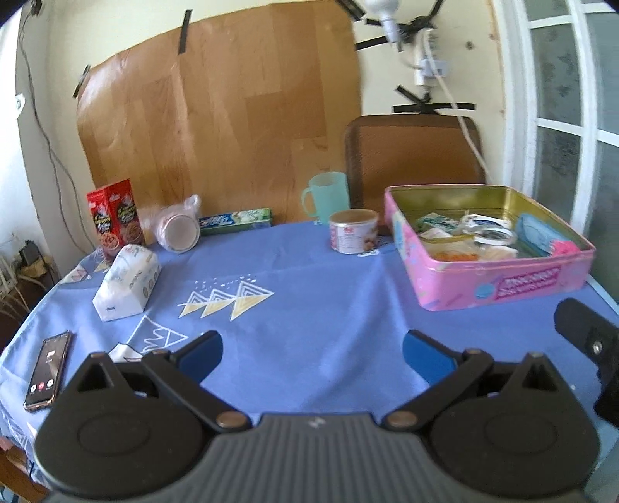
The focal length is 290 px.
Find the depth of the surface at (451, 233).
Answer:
The depth is 45.0 centimeters.
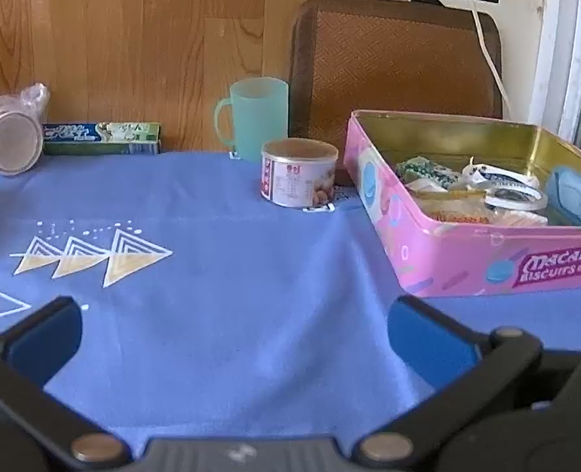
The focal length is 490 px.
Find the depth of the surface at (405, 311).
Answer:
The depth is 13.7 centimeters.
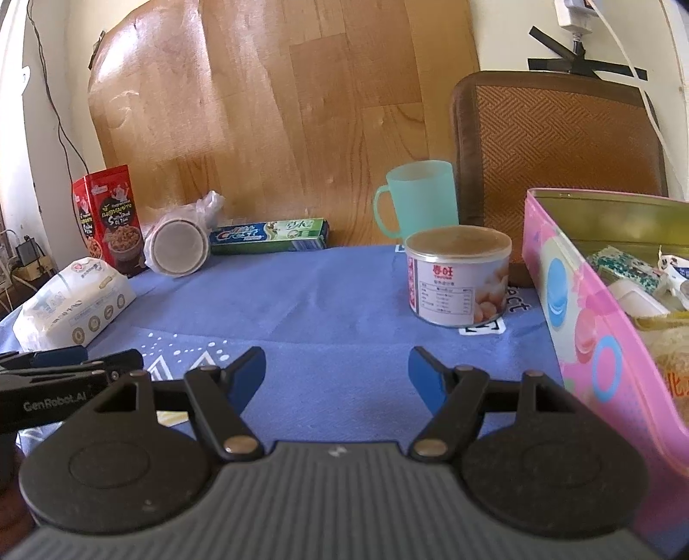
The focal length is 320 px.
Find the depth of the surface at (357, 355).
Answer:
The depth is 20.7 centimeters.
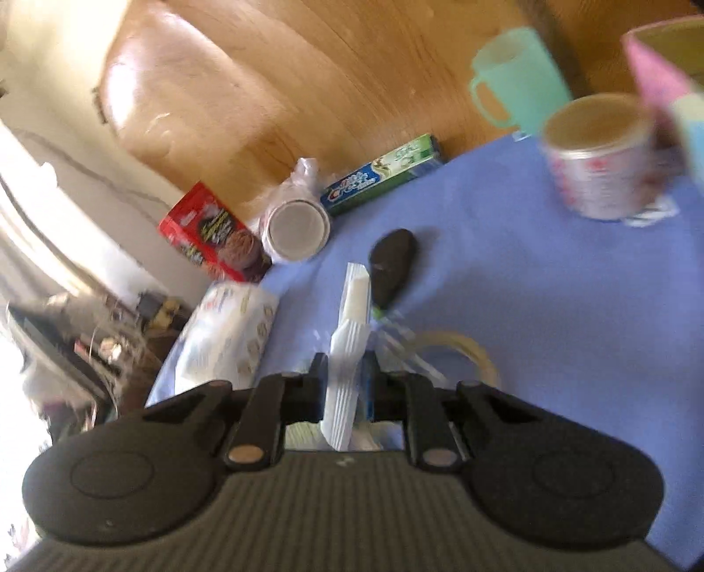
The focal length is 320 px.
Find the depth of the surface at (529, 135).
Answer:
The depth is 24.4 centimeters.
